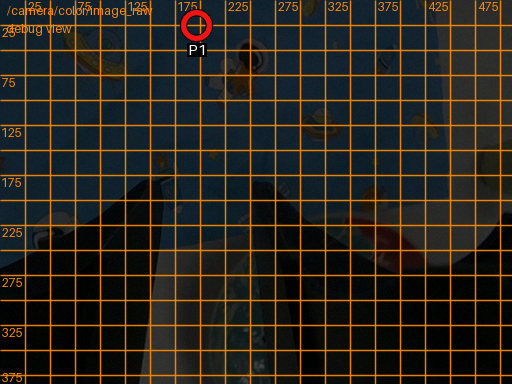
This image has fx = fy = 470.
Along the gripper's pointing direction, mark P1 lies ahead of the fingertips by 0.264 meters.
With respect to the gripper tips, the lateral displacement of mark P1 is 0.016 meters to the left.
